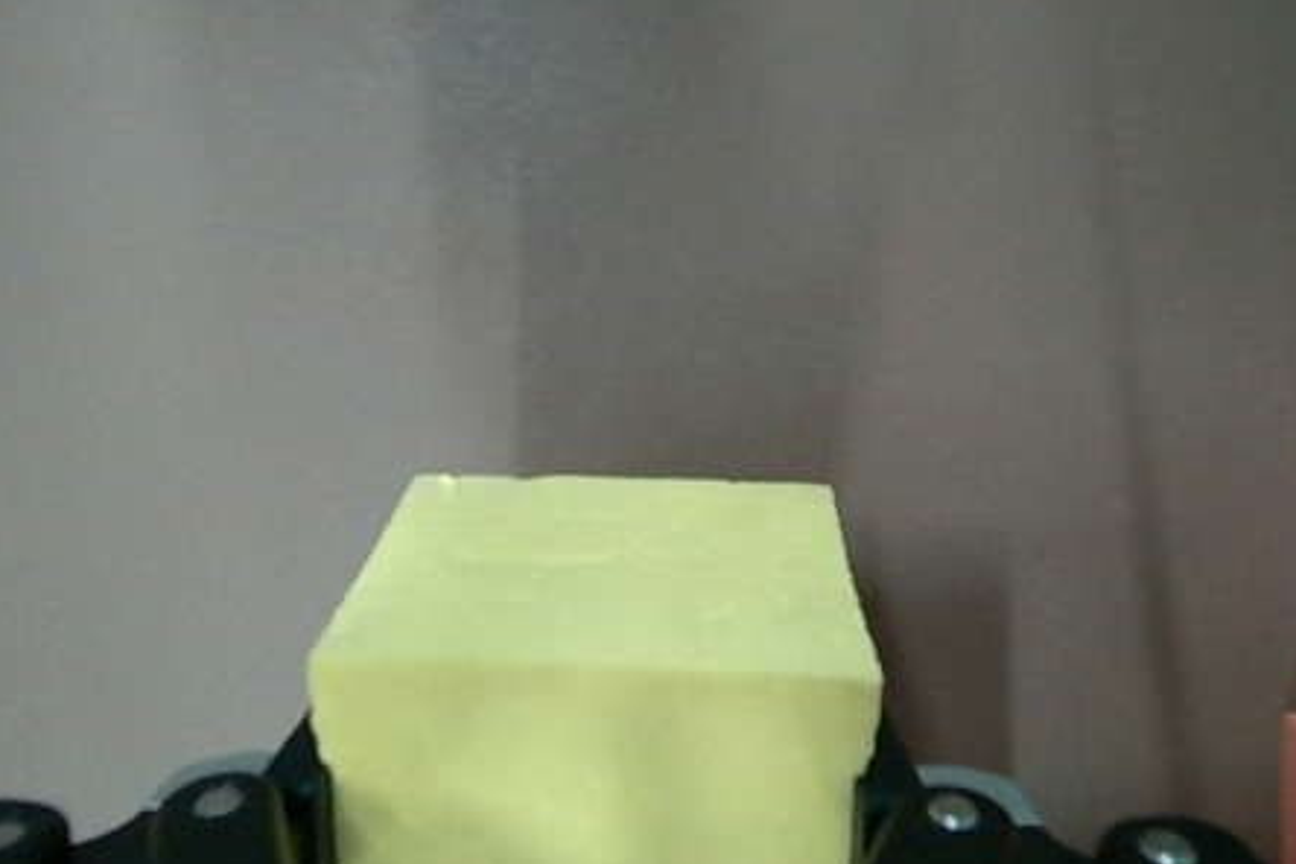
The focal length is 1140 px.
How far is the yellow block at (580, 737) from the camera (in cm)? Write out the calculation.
True size: about 6.0 cm
Edge pixels: (319, 737), (871, 737)
Size in the image = 871 - 319 = 552 px
Distance = focal length * true size / size in the image = 1140 * 6.0 / 552 = 12.4 cm
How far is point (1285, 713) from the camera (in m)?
0.23
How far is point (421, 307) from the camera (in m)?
0.23
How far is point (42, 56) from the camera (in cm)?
23.0
